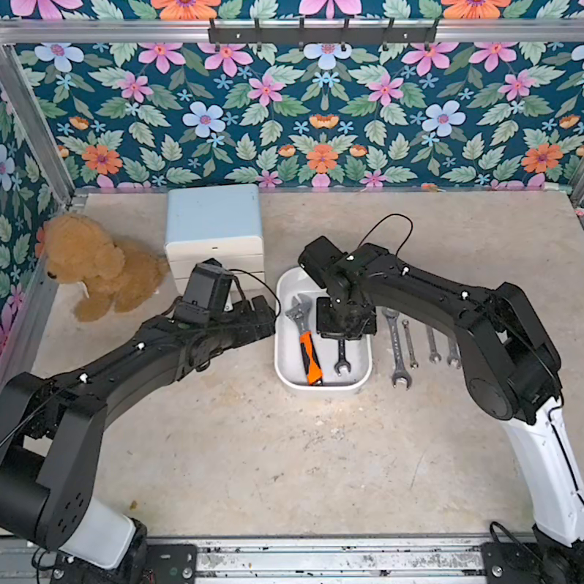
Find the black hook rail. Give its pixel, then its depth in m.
(259, 36), 0.937 m
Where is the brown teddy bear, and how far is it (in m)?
(112, 272), 0.921 m
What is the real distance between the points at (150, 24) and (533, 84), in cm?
74.5
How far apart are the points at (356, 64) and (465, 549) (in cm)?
83.5
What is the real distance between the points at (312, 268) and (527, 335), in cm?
35.3
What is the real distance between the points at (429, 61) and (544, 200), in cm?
44.3
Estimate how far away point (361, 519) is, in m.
0.799
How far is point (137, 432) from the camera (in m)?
0.890
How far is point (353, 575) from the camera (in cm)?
76.1
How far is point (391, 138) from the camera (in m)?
1.163
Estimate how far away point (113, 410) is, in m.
0.522
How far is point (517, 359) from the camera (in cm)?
57.7
